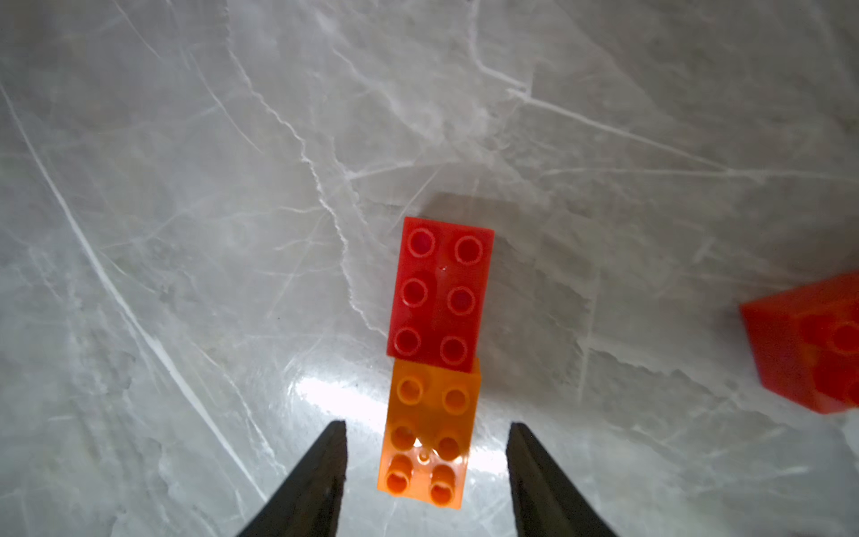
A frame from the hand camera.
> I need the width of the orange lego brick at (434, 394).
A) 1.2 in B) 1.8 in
A)
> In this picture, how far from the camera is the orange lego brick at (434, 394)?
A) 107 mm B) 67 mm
A)
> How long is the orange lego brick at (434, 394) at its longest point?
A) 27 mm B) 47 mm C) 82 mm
B)
